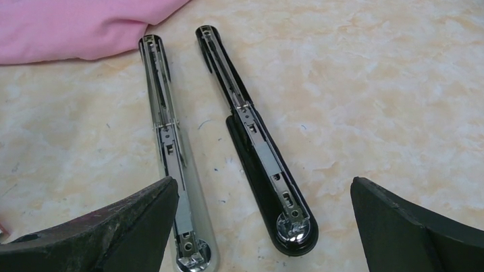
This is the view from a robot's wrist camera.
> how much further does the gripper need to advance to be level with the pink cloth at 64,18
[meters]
0.256
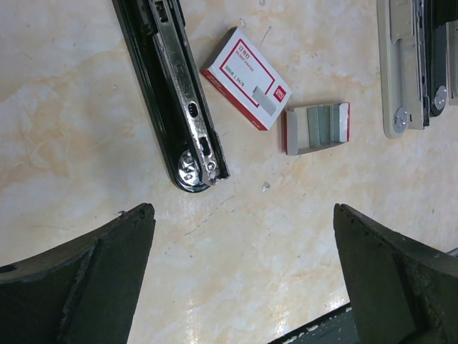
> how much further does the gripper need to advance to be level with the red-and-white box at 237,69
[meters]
0.111
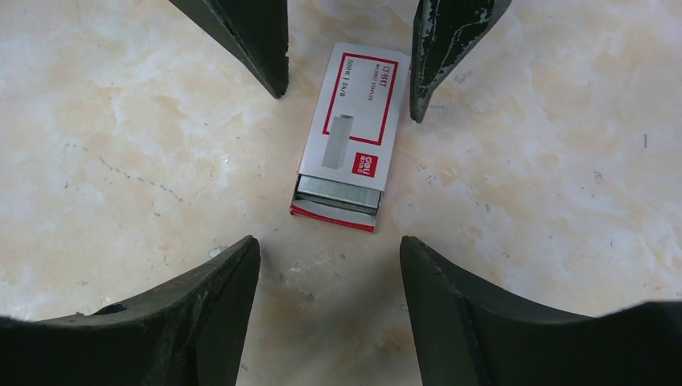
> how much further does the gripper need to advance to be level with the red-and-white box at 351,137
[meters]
0.040
